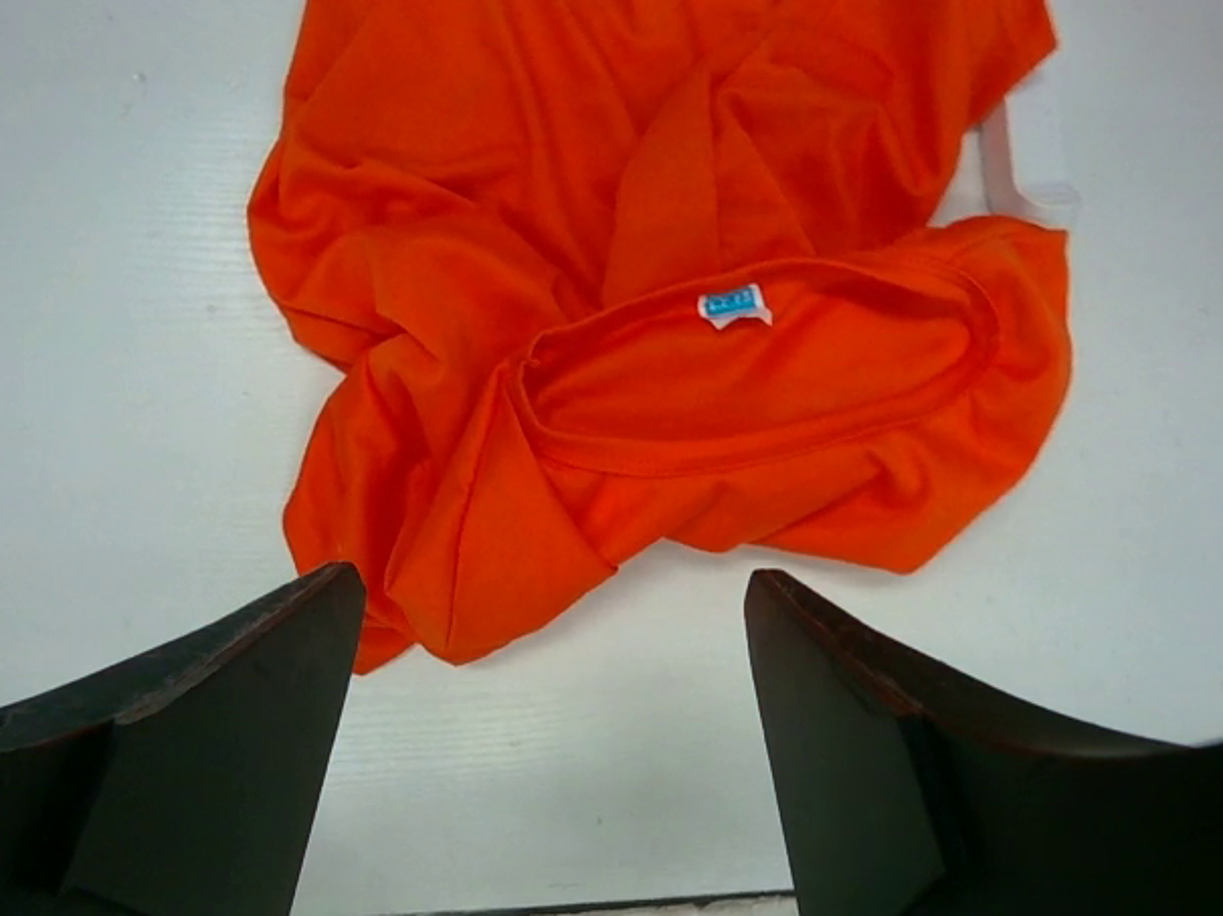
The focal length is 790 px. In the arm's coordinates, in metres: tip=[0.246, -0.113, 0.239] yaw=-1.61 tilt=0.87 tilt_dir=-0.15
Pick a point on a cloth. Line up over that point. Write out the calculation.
Cloth: pixel (512, 191)
Going straight down, the gripper lands at: (515, 530)
Gap right in the image ≈ 0.001 m
Gap up in the image ≈ 0.148 m
Image right, in the arm's axes = (cos(yaw), sin(yaw)) = (cos(-1.61), sin(-1.61)) = (-0.039, -0.999)
Image up, in the arm's axes = (-sin(yaw), cos(yaw)) = (0.999, -0.039)
Move = gap right × image right + gap up × image up = 0.001 × (-0.039, -0.999) + 0.148 × (0.999, -0.039) = (0.148, -0.007) m
New position = tip + move = (0.246, -0.113) + (0.148, -0.007) = (0.394, -0.120) m
Distance to move = √(0.148² + (-0.007)²) = 0.148 m
Already lined up (within 0.02 m)? 0.148 ≥ 0.02, so no
